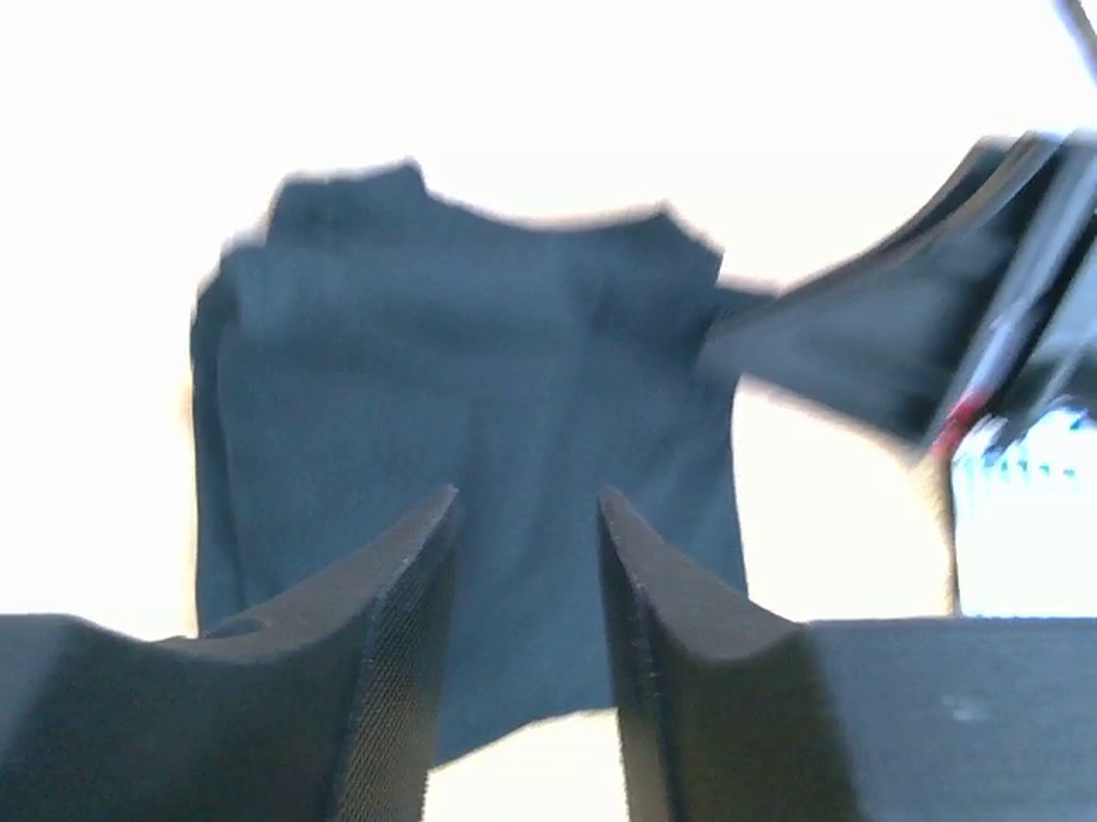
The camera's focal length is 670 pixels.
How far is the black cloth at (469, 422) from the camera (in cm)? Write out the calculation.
Real span: about 23.0 cm
Edge pixels: (452, 758), (481, 214)
Span in pixels = sqrt((481 - 452)^2 + (758 - 214)^2) = 545 px
Distance = focal length * real span / span in pixels = 670 * 23.0 / 545 = 28.3 cm
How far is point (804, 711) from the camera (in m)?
0.039
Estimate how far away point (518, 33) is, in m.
0.291
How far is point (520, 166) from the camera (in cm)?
29.4
